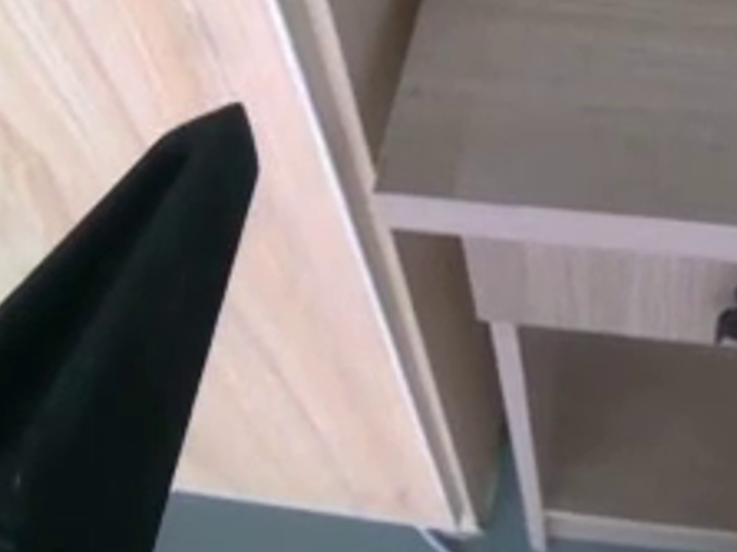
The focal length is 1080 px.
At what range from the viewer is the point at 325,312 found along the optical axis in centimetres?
63.7

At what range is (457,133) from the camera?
45.7cm

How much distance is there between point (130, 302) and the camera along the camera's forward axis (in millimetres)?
104

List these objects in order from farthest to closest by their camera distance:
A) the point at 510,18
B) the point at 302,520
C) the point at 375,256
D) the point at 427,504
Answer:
the point at 302,520 > the point at 427,504 > the point at 375,256 > the point at 510,18

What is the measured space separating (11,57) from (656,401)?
698 mm

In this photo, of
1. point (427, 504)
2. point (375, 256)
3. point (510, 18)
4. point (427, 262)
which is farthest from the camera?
point (427, 504)

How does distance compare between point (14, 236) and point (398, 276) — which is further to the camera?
point (14, 236)

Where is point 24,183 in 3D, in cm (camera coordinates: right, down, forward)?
(-16.5, -4.7, 58.0)

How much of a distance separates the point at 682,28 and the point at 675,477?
1.956 feet

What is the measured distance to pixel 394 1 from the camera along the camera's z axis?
503mm

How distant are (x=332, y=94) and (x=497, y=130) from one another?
0.072m

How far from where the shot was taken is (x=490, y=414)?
97.6 centimetres

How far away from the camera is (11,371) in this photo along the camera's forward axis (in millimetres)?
98

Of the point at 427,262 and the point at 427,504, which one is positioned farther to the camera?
the point at 427,504

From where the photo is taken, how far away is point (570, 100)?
1.493 feet

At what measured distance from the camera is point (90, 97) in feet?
1.617

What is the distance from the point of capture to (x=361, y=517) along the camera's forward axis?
1045mm

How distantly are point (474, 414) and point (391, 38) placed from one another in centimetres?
46.1

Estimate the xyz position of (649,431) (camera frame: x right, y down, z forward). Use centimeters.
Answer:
(26.0, 14.4, 99.0)

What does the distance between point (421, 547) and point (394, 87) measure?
26.87 inches

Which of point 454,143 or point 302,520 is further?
point 302,520

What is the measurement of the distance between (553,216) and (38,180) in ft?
0.891

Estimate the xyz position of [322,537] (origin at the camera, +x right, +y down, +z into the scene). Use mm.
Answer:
(-37, 256, 1129)
